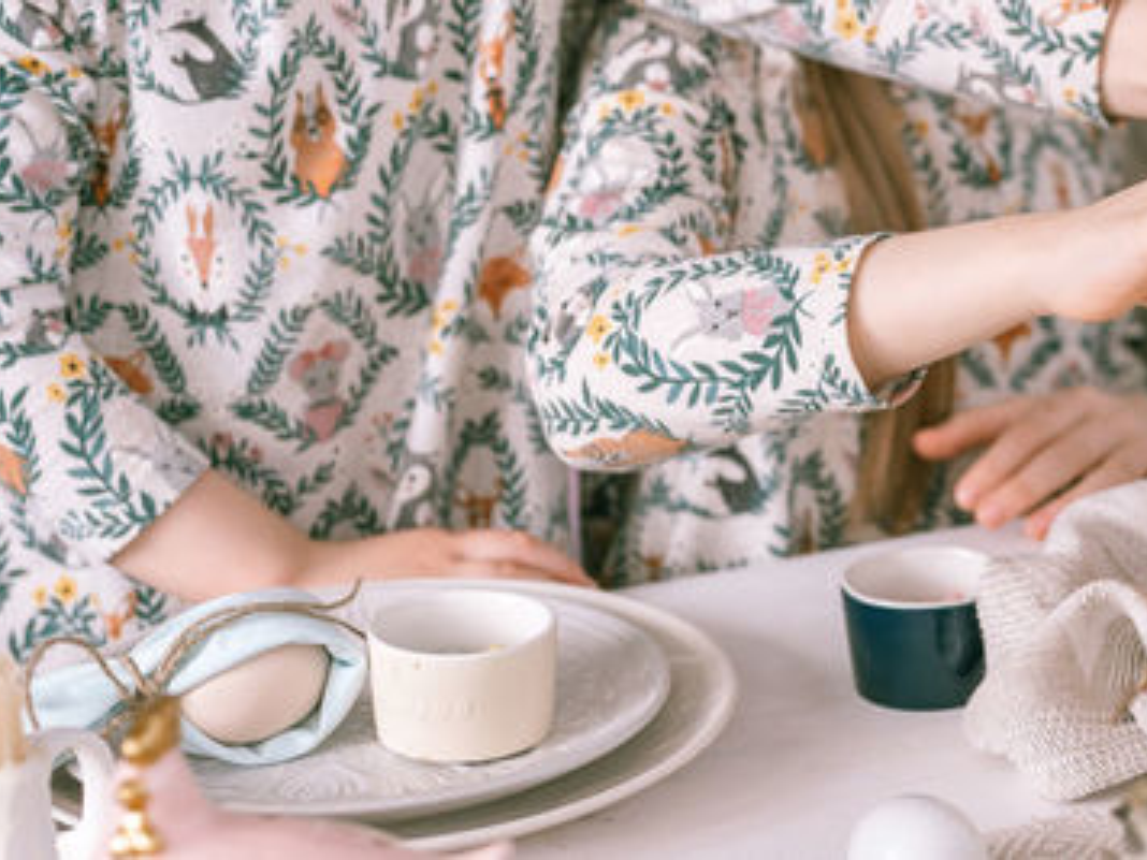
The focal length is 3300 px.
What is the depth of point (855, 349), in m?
1.372
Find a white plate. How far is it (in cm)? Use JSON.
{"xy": [417, 787], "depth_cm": 120.3}
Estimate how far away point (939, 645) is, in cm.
129.2
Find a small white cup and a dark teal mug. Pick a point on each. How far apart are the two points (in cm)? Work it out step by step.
Small white cup: at (462, 674), depth: about 120.9 cm
Dark teal mug: at (916, 626), depth: about 129.1 cm
Offset across the image: about 16.4 cm
Depth offset = 129.1 - 120.9 = 8.2 cm
Straight-line distance = sqrt(offset across the image^2 + depth offset^2) = sqrt(16.4^2 + 8.2^2) = 18.3 cm
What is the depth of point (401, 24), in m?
1.567
